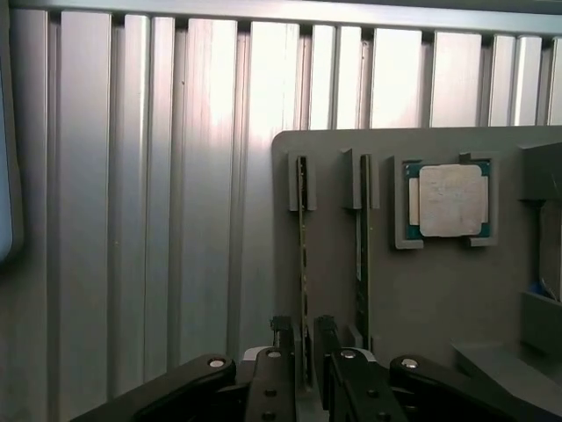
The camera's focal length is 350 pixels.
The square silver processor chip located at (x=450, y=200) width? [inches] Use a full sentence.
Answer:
The square silver processor chip located at (x=450, y=200) is approximately 1.7 inches in width.
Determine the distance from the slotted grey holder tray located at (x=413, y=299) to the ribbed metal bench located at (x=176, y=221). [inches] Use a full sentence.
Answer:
distance from the slotted grey holder tray located at (x=413, y=299) to the ribbed metal bench located at (x=176, y=221) is roughly 6.4 inches
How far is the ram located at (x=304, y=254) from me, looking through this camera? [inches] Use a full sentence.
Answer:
Seen from the camera, the ram located at (x=304, y=254) lies at a depth of 8.2 inches.
